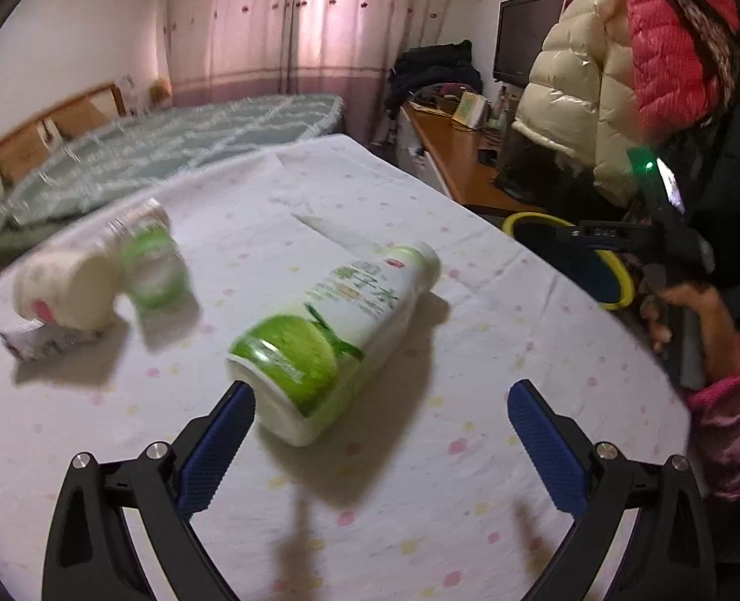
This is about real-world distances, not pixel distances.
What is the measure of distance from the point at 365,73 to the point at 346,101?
335 millimetres

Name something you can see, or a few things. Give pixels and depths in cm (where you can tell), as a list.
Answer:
- green-and-white bottle (335,341): 14.1 cm
- bench (431,472): 14.0 cm
- green-labelled jar (153,260): 17.4 cm
- paper cup (69,288)
- crumpled wrapper (41,341)

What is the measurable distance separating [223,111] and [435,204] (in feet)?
6.230

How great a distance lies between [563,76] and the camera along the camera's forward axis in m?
0.376

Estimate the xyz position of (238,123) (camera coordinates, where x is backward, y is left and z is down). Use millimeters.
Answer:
(-1283, 669, -891)

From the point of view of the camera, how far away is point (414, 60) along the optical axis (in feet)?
6.697

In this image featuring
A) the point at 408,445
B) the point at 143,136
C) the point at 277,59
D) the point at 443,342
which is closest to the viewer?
the point at 408,445

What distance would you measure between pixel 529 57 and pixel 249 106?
1.661 meters

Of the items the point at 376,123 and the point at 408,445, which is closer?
the point at 408,445

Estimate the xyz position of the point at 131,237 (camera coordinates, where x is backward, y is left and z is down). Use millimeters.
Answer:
(-181, 181, -47)

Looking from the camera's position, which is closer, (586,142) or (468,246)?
(468,246)

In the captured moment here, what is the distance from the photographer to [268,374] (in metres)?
0.120

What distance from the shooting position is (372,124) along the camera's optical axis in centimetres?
259.5

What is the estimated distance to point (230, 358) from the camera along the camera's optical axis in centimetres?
12.6

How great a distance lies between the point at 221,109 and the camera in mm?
1635

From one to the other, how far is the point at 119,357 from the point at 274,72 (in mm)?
3083

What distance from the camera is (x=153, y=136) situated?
1.264 m

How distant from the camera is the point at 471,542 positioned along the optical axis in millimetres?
113
